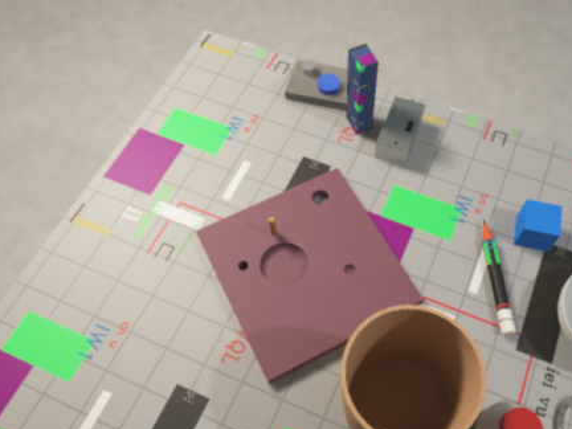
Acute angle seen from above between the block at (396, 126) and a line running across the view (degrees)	67
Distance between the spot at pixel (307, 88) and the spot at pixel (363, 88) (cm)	12
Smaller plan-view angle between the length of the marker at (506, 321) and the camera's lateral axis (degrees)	89
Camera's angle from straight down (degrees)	31
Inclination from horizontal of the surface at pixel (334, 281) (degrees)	0
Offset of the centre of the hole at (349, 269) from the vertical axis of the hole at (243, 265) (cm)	12
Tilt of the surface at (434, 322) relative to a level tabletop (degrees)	89
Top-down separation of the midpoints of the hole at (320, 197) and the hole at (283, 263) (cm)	9
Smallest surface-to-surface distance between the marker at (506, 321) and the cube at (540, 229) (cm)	2
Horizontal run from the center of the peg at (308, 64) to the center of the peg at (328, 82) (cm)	4
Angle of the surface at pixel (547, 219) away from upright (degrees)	90
